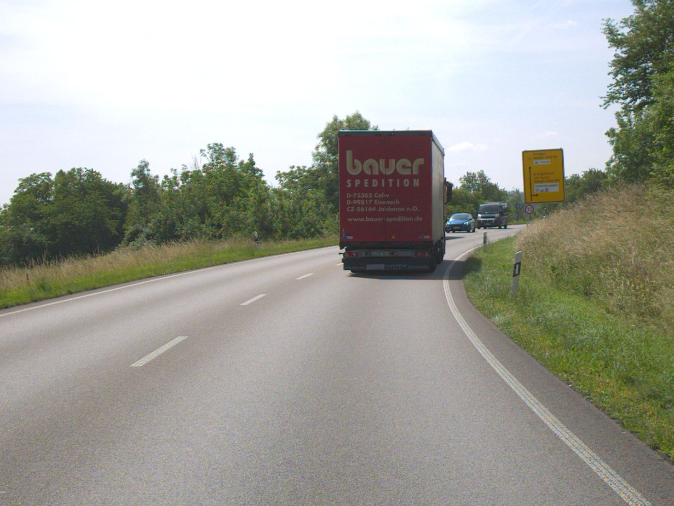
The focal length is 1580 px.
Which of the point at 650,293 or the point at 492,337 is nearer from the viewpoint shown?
the point at 492,337

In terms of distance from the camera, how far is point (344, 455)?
1033 centimetres

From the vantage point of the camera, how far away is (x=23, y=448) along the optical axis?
10559 millimetres

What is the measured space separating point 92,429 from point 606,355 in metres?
7.90

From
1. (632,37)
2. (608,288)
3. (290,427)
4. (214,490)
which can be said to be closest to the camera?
(214,490)

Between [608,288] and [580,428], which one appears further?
[608,288]

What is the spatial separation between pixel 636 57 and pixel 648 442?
31490 mm

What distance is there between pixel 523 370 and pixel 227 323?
775 cm

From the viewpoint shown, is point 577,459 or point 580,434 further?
point 580,434

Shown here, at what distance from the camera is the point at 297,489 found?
902 centimetres

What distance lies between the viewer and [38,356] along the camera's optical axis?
701 inches

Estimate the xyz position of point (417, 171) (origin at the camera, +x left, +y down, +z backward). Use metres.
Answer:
(-2.14, -2.14, -41.92)

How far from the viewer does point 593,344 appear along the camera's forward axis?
60.7 ft

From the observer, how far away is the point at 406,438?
11.1 metres

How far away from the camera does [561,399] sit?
45.4 ft

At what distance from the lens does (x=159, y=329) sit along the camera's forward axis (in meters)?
21.9

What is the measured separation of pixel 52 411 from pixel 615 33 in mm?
32430

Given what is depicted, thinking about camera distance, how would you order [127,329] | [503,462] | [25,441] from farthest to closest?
1. [127,329]
2. [25,441]
3. [503,462]

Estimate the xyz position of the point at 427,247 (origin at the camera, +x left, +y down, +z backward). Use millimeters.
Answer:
(-2426, -162, -42169)

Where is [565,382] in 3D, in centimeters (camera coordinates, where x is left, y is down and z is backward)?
(-221, 124, -1524)

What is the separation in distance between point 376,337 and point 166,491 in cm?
1160

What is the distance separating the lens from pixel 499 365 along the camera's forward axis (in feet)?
55.4

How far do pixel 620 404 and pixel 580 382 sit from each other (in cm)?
188
